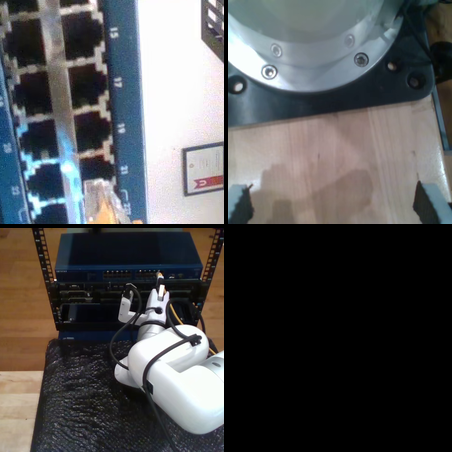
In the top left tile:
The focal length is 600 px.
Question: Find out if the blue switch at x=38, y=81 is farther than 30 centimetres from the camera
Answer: nope

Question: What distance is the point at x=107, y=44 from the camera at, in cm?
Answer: 15.0 centimetres

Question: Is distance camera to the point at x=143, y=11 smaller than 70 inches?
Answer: nope

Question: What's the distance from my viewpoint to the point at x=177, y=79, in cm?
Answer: 372.2 centimetres

